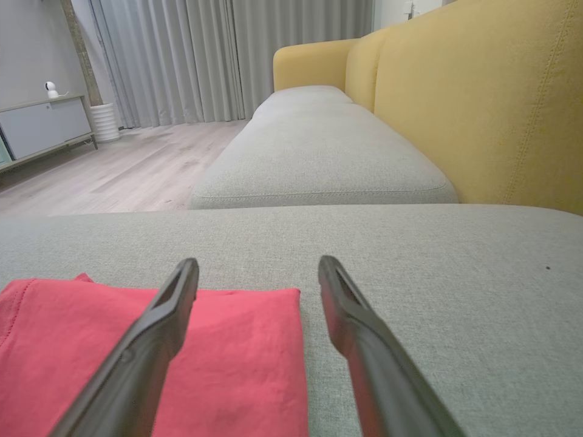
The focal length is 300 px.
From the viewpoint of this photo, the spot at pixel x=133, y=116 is 3708 millimeters away.
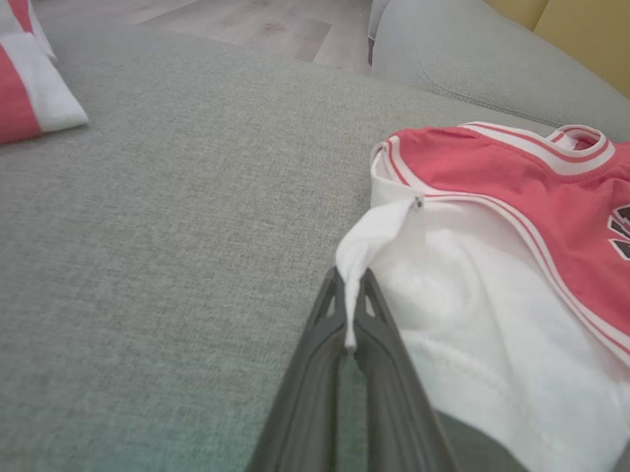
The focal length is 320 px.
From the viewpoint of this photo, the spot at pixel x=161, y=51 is 264 millimeters away.
